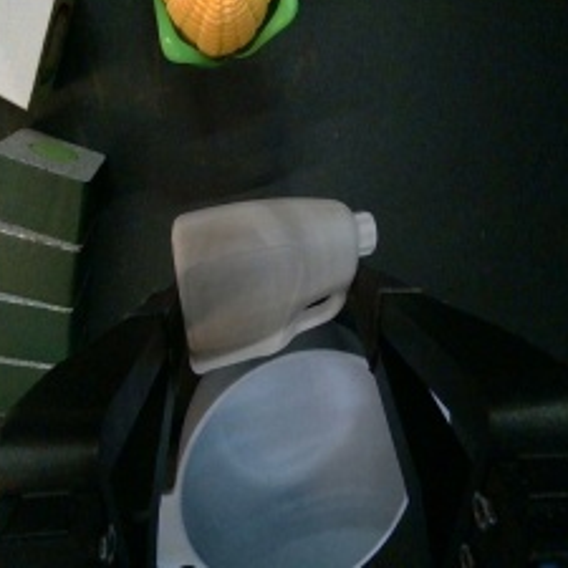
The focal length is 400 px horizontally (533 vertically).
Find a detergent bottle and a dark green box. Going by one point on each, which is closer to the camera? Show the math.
Detergent bottle: pixel (268, 284), depth ≈ 12.2 cm
Dark green box: pixel (41, 263), depth ≈ 15.9 cm
Comparison: 12.2 < 15.9
Closer to the camera: detergent bottle
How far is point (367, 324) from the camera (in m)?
0.13
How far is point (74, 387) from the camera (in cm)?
8.0
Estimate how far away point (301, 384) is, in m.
0.23
